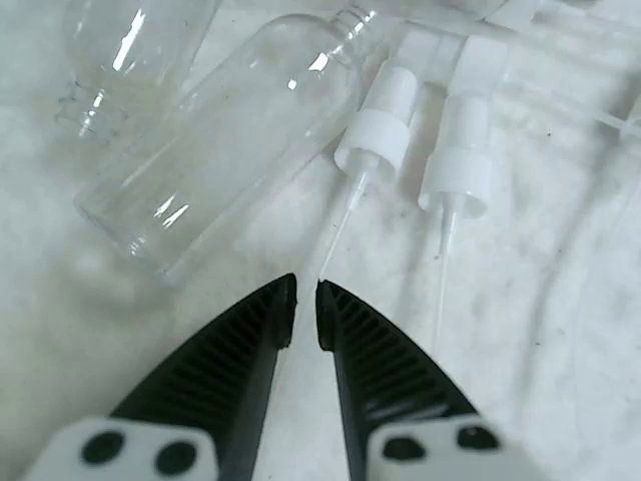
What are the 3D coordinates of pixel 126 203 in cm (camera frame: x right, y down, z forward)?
(-7.5, -1.3, 16.5)

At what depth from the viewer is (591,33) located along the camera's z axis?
19.2 centimetres

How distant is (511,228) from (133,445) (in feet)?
0.468

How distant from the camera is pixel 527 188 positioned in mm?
173

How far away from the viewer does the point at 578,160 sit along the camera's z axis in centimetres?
17.7

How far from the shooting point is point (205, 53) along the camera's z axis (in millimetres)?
182

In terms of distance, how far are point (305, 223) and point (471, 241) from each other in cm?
6.1

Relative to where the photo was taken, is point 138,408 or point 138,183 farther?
point 138,183

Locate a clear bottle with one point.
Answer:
[235, 135]

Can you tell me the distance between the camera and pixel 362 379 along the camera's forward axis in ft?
0.313

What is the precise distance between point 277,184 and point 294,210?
1.2 centimetres

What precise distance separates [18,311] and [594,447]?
200 mm

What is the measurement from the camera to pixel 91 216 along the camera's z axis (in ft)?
0.538

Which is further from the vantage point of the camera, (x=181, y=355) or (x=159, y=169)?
(x=159, y=169)

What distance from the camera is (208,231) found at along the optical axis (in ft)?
0.538

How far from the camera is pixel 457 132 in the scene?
16.0 centimetres

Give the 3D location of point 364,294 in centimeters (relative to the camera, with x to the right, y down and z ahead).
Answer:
(1.2, 1.9, 16.0)
